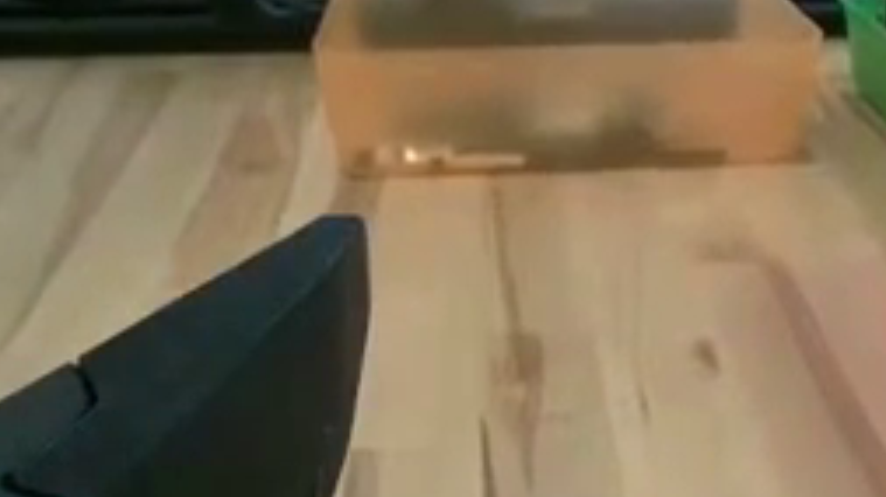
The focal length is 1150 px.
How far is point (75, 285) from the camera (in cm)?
46.7
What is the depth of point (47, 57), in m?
0.736
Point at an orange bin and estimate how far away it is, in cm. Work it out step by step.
Location: (572, 71)
Edges: (316, 64), (828, 64)
Size in the image = 828 - 316 = 512 px
Real size ≈ 24.8 cm
Depth = focal length * real size / size in the image = 1150 * 24.8 / 512 = 55.7 cm
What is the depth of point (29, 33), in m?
0.734
